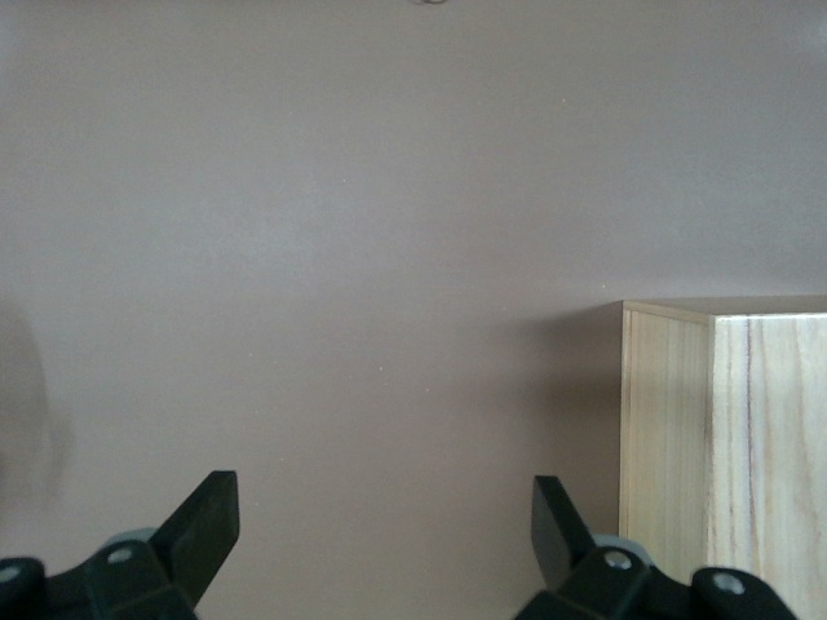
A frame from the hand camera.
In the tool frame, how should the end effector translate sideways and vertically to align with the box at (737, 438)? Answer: It's 285 millimetres right and 67 millimetres down in the gripper's frame.
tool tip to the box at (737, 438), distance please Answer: Looks like 391 millimetres.
